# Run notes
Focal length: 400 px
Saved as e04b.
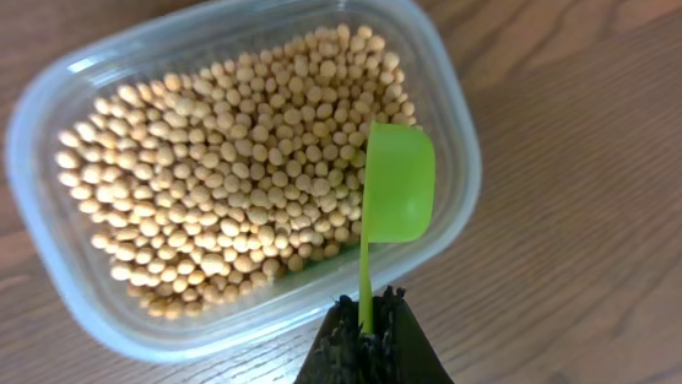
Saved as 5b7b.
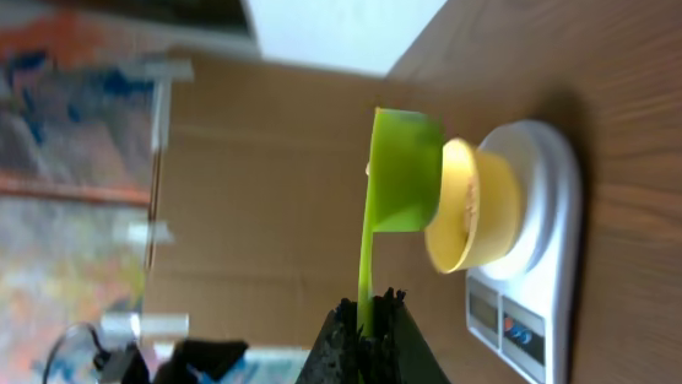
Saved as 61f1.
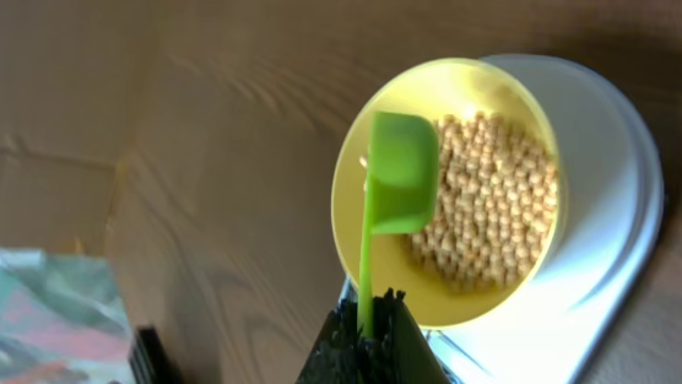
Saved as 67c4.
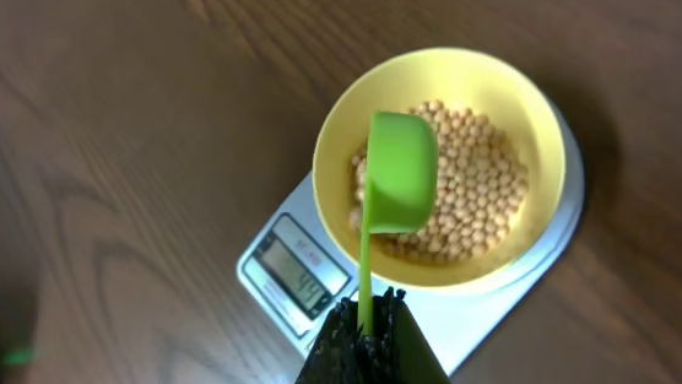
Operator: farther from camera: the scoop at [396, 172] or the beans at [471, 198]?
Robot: the beans
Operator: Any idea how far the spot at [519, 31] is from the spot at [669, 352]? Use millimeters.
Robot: approx. 217 mm
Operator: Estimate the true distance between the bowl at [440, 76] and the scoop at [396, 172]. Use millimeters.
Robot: approx. 111 mm
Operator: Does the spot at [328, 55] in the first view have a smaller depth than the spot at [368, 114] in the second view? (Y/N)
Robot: Y
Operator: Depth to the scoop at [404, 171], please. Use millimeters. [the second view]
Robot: approx. 121 mm
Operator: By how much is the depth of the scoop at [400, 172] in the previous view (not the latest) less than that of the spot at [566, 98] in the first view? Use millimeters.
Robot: 118 mm
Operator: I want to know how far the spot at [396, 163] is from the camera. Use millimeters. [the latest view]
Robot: approx. 123 mm
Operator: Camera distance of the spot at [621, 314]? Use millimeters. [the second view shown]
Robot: approx. 255 mm
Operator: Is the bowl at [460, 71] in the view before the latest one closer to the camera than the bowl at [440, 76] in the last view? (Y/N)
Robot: Y
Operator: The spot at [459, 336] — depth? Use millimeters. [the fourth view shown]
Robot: approx. 223 mm
